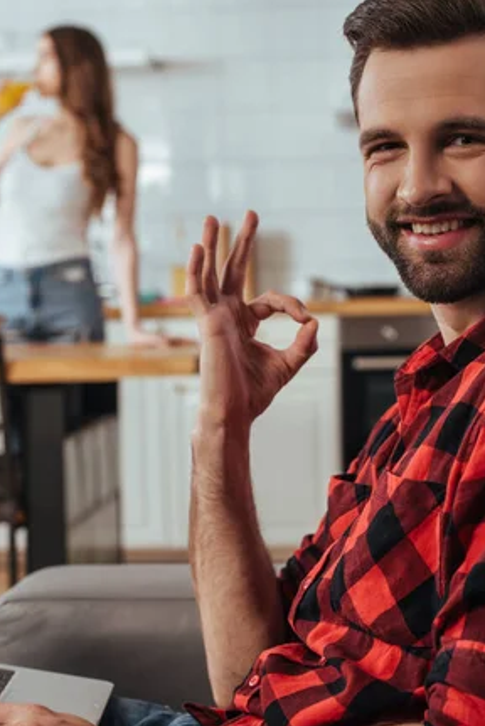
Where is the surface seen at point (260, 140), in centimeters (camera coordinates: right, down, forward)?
(7, -89, 499)

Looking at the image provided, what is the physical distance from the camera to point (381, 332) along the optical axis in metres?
4.33

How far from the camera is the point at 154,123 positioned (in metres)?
5.01

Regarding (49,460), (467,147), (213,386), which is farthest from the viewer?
(49,460)

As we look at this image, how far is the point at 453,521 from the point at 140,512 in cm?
363

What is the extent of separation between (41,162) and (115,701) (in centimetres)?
263

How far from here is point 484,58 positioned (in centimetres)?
107

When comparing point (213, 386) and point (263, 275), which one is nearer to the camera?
point (213, 386)

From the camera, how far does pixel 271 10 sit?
4963 mm

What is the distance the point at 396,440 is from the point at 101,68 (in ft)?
8.31

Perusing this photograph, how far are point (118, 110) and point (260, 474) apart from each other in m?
1.63

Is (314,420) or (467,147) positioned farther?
(314,420)

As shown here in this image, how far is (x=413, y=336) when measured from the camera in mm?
4347

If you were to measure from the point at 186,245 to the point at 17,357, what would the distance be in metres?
2.32

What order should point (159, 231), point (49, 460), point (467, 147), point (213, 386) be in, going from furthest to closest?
1. point (159, 231)
2. point (49, 460)
3. point (213, 386)
4. point (467, 147)

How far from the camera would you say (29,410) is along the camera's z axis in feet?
8.74

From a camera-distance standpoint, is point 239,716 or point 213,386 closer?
point 239,716

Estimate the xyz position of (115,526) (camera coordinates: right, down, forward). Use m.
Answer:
(-0.33, 0.43, 3.24)

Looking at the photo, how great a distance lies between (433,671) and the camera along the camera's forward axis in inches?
33.7

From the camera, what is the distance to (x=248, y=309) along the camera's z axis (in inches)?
58.2

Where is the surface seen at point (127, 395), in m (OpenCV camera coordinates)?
(-0.41, 0.11, 4.42)

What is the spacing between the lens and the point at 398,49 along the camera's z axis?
110 cm

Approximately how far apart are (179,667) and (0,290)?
2.45 m
